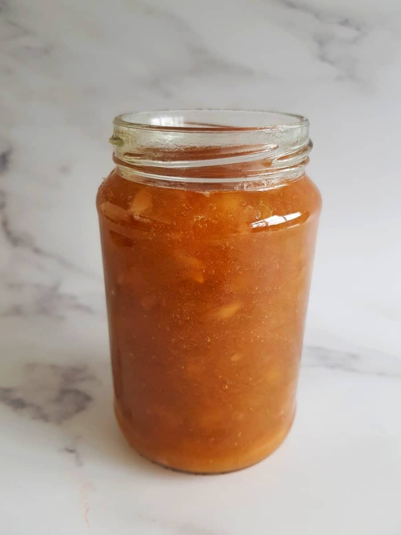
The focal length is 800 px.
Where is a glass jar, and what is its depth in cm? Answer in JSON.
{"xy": [206, 281], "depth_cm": 23.9}
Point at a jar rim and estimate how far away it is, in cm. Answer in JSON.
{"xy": [205, 126], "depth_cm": 30.0}
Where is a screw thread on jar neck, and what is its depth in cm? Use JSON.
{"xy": [211, 147], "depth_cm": 23.7}
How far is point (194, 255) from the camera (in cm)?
23.6
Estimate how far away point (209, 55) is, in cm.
33.2
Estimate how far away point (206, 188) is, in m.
0.239
